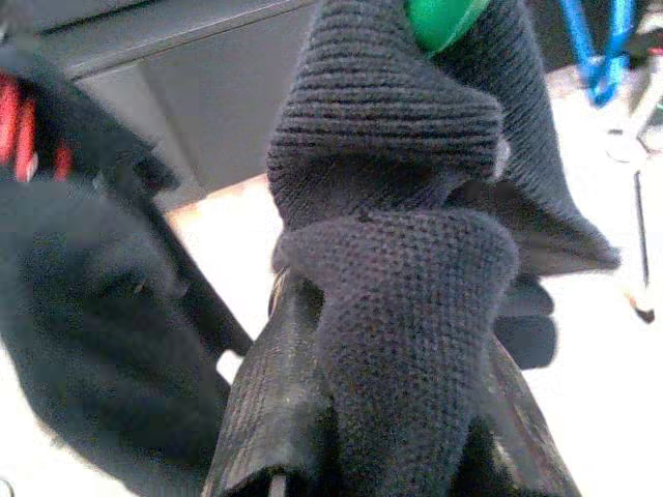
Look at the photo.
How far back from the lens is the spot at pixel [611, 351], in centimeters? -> 83.8 cm.
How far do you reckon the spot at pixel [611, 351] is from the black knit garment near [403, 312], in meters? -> 0.974 m.
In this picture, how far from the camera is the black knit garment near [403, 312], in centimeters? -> 5.4 cm.
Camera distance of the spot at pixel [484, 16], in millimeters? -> 63 mm.
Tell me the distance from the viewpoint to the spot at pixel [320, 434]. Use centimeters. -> 5.4 cm.
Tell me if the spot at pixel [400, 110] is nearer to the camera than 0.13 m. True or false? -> True.
